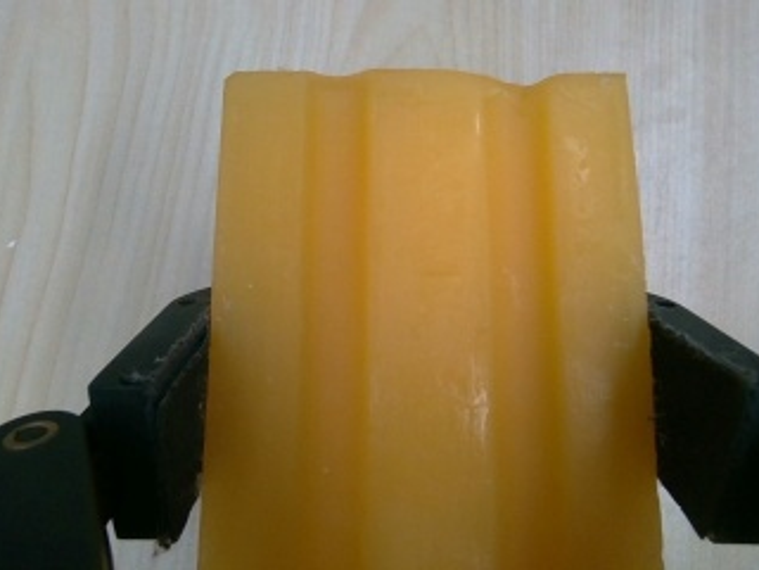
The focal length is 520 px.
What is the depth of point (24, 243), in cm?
17.8
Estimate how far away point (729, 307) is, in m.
0.16
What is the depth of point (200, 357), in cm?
7.8
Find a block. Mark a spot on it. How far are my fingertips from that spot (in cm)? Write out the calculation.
Where the fingertips would meet: pixel (416, 319), depth ~ 11.4 cm
Block: pixel (428, 321), depth ~ 7.5 cm
Ahead = object depth - fingertip depth = 7.5 - 11.4 = -3.9 cm
Right of the fingertips ~ -0.2 cm
Down from the fingertips ~ -0.2 cm
Straight-line distance = sqrt(ahead**2 + right**2 + down**2) = sqrt((-3.9)**2 + (-0.2)**2 + (-0.2)**2) = 3.9 cm
